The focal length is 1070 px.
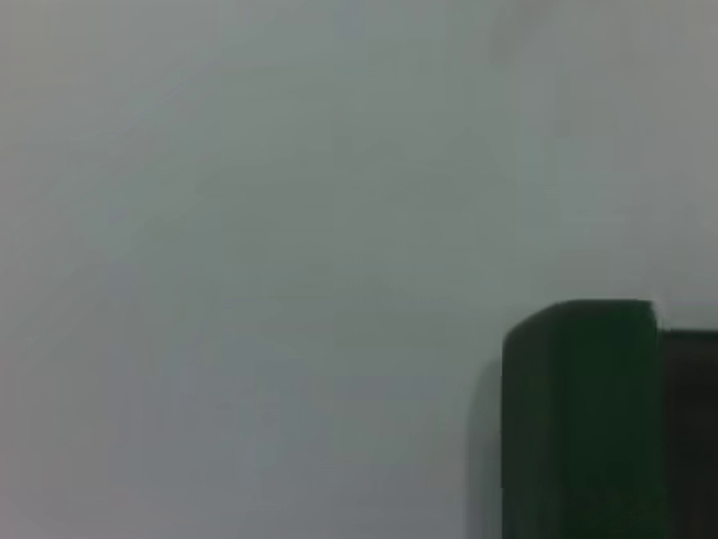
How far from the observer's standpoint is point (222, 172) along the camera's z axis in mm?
278

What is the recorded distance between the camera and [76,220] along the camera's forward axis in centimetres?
28.6

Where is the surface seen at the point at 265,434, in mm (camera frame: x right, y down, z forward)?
(-23, 41, 265)

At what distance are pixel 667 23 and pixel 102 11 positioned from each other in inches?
5.88

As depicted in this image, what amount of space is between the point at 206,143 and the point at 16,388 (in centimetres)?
8.2

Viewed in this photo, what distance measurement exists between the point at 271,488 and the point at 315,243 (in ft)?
0.202

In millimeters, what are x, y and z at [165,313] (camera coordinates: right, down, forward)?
(-50, 11, 276)

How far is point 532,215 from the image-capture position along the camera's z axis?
257 millimetres

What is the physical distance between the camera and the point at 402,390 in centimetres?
25.9

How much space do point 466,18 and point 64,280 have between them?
0.412ft

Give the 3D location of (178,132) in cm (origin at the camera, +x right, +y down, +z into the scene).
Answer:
(-4.8, -3.7, 28.2)

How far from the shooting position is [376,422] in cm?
25.9

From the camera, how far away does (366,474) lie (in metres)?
0.259

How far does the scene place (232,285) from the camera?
0.273 m

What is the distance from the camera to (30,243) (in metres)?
0.288

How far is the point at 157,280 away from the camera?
0.912 ft

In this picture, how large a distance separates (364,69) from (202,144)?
4.7 centimetres

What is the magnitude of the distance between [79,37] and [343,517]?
5.84 inches
